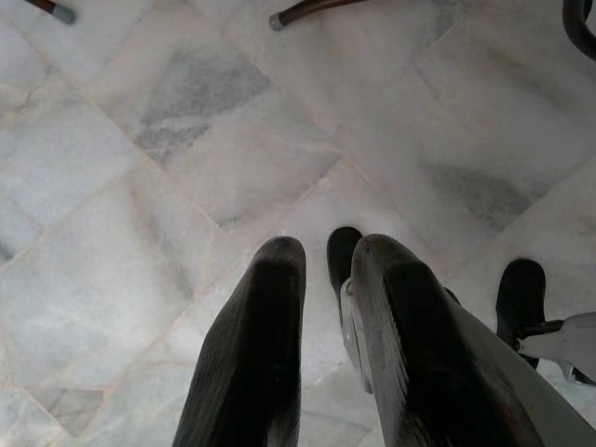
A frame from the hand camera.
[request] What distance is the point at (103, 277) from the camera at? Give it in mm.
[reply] 683 mm
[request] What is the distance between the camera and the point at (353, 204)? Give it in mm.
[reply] 663 mm
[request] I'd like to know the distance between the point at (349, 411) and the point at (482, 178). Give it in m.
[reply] 0.466 m
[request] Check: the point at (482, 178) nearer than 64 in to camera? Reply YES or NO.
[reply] YES
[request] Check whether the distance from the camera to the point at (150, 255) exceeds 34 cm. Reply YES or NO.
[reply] YES
